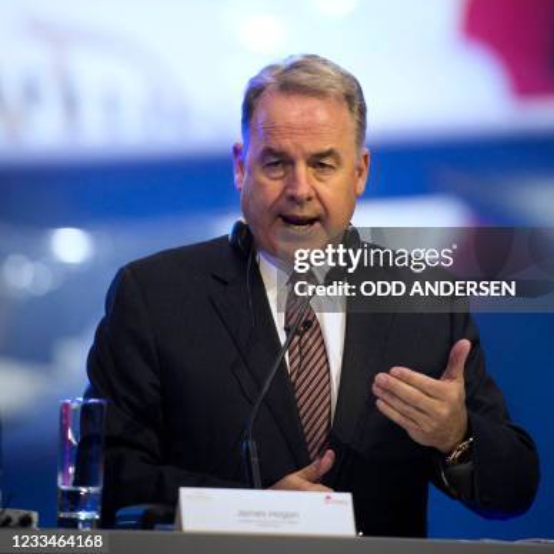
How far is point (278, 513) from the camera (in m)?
3.566
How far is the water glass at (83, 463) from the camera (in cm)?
422.3
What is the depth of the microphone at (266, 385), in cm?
451.2
